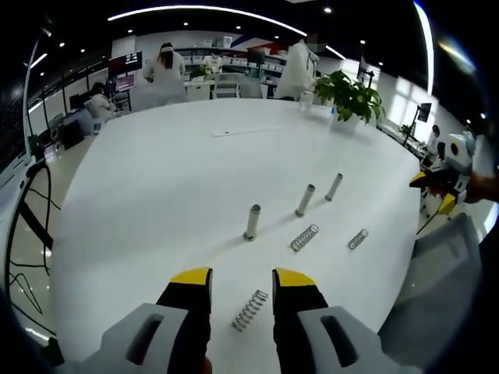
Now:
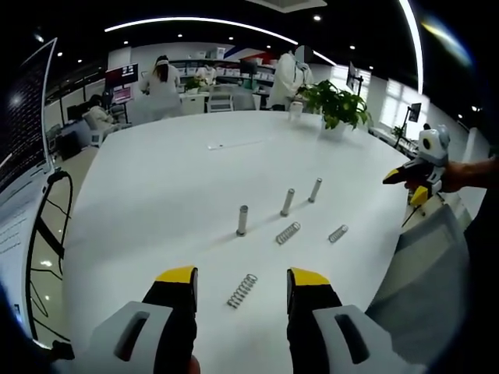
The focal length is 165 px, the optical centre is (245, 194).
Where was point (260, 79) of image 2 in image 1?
[267, 69]
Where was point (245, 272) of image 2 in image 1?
[254, 287]
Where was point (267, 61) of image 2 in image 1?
[275, 51]
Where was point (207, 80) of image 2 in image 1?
[212, 69]
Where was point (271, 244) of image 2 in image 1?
[285, 251]
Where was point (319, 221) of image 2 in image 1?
[337, 224]
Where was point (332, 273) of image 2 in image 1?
[350, 285]
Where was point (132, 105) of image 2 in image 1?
[134, 92]
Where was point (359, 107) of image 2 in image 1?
[372, 100]
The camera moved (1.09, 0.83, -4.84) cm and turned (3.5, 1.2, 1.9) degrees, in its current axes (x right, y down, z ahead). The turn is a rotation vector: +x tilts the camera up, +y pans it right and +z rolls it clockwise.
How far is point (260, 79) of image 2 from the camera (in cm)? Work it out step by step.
In image 1: (267, 69)
Lens distortion: too large to triangulate
Estimated depth: about 468.1 cm
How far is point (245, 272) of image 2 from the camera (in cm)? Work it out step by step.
In image 1: (254, 287)
Lens distortion: too large to triangulate
Estimated depth: about 21.2 cm
